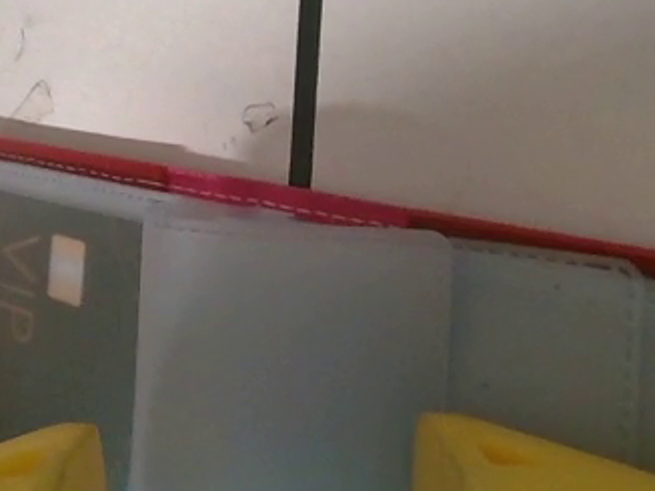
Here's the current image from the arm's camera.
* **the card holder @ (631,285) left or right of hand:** right
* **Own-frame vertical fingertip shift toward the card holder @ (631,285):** up
